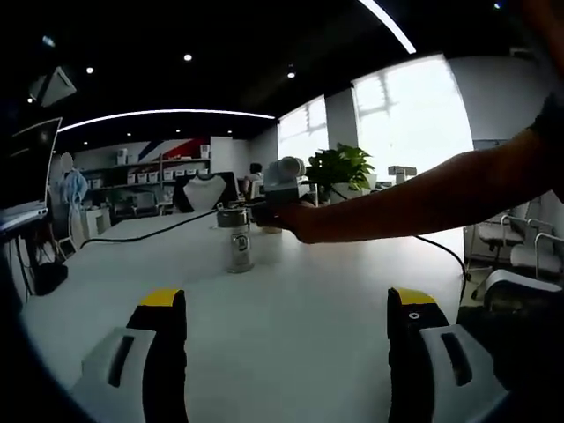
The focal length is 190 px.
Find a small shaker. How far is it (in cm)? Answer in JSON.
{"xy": [232, 219], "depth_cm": 23.3}
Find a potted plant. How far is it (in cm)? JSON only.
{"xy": [339, 169], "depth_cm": 98.1}
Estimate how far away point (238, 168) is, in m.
5.145
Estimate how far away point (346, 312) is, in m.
0.146
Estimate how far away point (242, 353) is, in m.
0.101
